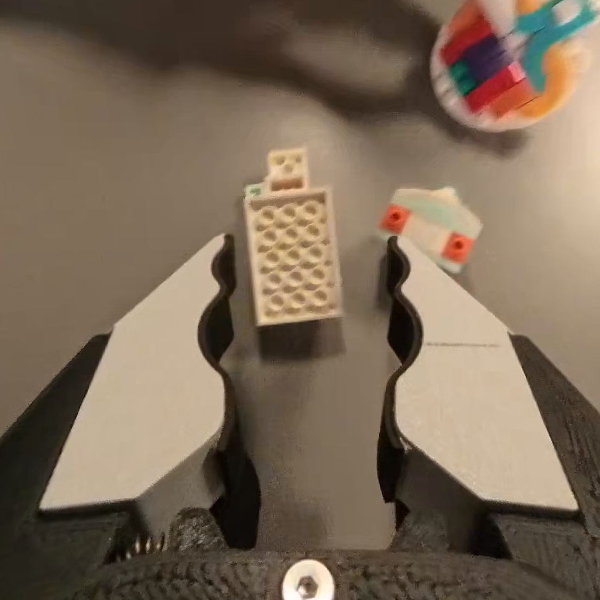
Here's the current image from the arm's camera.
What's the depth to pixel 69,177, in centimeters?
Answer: It's 20.7 centimeters away.
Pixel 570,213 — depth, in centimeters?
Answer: That's 17.9 centimeters.
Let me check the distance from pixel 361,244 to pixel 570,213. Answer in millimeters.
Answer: That's roughly 87 millimeters.
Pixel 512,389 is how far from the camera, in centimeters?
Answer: Pixel 512,389 sits about 8.0 centimeters away.
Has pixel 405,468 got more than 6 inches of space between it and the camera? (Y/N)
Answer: N
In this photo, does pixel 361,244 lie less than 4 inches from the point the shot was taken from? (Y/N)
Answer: N
